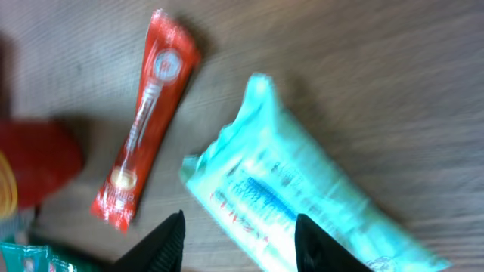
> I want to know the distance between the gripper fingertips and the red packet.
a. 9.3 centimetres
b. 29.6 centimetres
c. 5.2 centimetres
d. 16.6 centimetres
a
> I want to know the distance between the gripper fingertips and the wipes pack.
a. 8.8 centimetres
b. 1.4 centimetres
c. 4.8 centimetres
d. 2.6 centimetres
d
